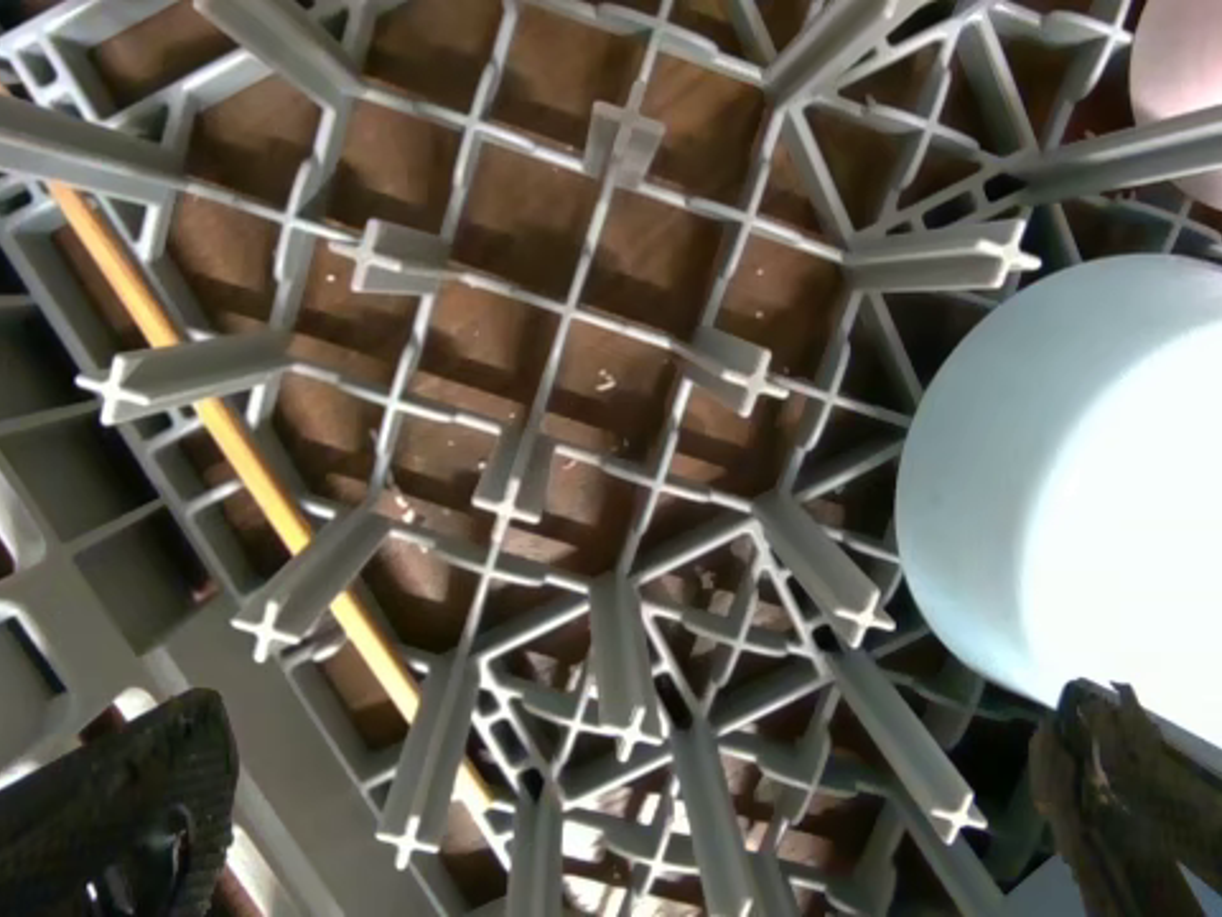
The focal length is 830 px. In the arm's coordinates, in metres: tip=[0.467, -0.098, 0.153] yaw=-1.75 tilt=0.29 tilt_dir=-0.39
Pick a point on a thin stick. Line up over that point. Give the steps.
Thin stick: at (113, 263)
Where the gripper would land: (593, 492)
Offset right in the image: about -0.126 m
Offset up in the image: about 0.067 m
Image right, in the arm's axes = (cos(yaw), sin(yaw)) = (cos(-1.75), sin(-1.75)) = (-0.178, -0.984)
Image up, in the arm's axes = (-sin(yaw), cos(yaw)) = (0.984, -0.178)
Move = offset right * image right + offset up * image up = -0.126 * (-0.178, -0.984) + 0.067 * (0.984, -0.178) = (0.088, 0.112) m
Target = tip + move = (0.467, -0.098) + (0.088, 0.112) = (0.555, 0.014) m
Length of the move = sqrt(0.088^2 + 0.112^2) = 0.142 m
Lined up already (within 0.02 m)? 0.142 >= 0.02, so no
